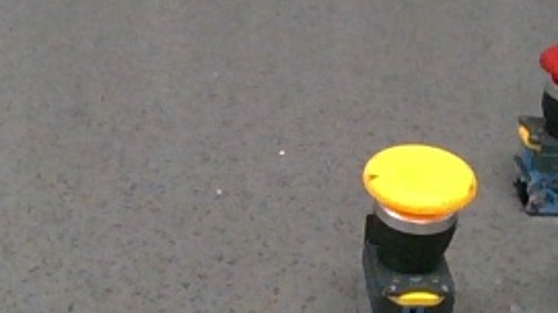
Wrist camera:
0.023 meters wide hole, the yellow cap at x=419, y=182 pass or not
Options: No | Yes
No
Tell me the distance from the viewpoint to the yellow cap at x=419, y=182.
Options: 0.135 meters | 0.277 meters | 0.570 meters
0.277 meters
